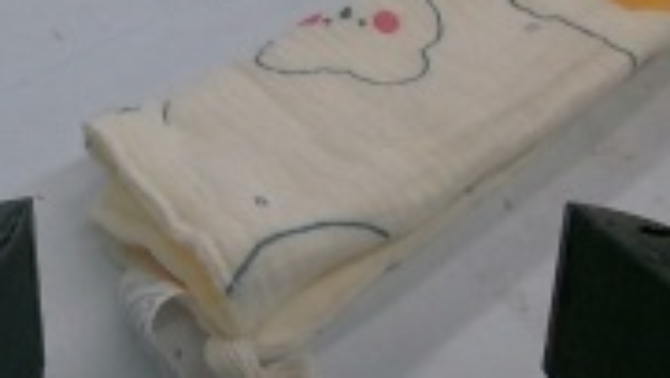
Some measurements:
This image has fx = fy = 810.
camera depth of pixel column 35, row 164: 213 mm.
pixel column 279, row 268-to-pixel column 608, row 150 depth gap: 92 mm.
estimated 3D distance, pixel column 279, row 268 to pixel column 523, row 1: 131 mm.
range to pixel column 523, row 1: 254 mm.
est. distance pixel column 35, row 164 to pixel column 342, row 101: 86 mm.
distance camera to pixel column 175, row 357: 186 mm.
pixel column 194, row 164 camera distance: 185 mm.
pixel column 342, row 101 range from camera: 212 mm.
